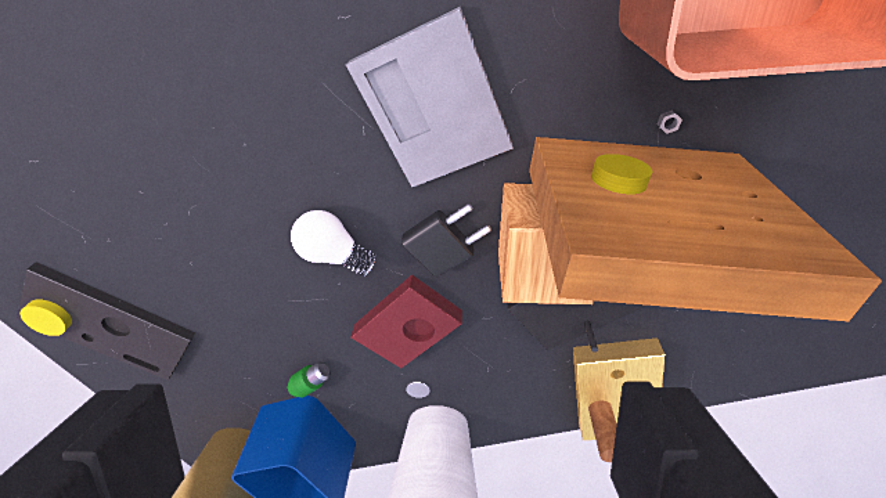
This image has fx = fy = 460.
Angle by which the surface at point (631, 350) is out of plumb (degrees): 1
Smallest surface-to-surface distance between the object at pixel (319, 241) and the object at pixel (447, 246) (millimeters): 18
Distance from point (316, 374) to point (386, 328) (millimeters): 77
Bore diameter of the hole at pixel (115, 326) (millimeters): 21
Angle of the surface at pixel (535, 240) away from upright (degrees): 90
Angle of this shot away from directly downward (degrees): 36
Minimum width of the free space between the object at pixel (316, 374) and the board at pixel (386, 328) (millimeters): 48
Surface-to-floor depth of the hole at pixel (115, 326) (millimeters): 4
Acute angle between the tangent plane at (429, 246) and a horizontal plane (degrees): 0
